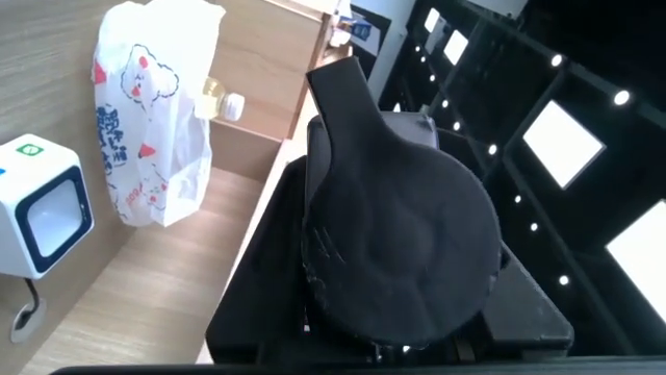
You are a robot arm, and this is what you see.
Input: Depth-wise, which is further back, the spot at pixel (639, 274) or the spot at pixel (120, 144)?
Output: the spot at pixel (639, 274)
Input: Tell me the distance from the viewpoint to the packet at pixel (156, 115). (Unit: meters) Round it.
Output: approximately 0.43 metres
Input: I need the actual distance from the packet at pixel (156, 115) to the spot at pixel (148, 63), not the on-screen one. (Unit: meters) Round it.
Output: approximately 0.06 metres
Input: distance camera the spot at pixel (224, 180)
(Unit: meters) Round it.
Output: approximately 0.95 metres
